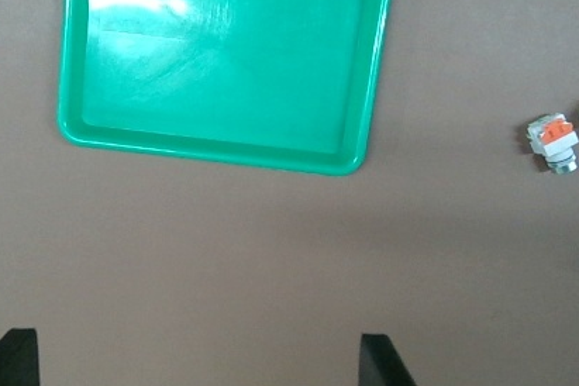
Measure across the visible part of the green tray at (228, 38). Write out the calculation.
True span: about 33.7 cm
Edge pixels: (63, 21), (381, 58)
Span in pixels = sqrt((381 - 63)^2 + (58 - 21)^2) = 320 px
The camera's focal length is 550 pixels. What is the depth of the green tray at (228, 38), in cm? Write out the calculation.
Depth = focal length * true span / span in pixels = 550 * 33.7 / 320 = 57.9 cm
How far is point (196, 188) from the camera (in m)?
0.628
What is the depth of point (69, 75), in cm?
58.7
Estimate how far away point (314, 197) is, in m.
0.630
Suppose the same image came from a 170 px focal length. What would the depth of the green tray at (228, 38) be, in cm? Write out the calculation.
Depth = focal length * true span / span in pixels = 170 * 33.7 / 320 = 17.9 cm
